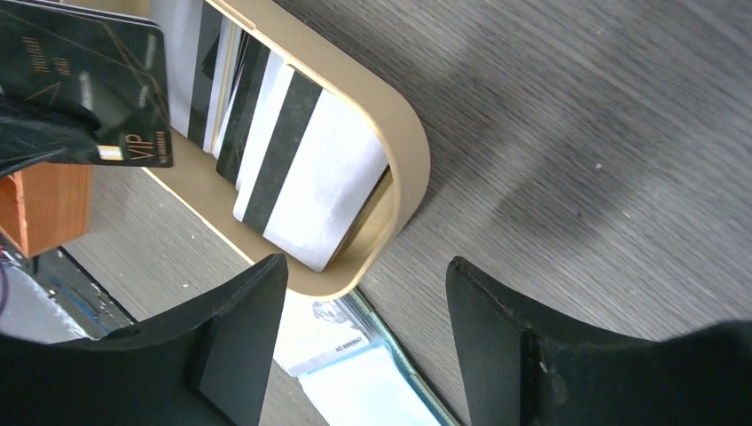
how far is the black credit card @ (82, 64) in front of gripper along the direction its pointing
5cm.
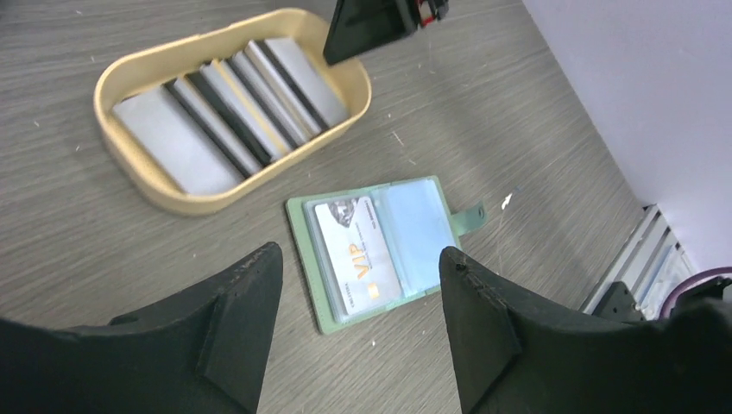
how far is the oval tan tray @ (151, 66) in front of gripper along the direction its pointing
15cm.
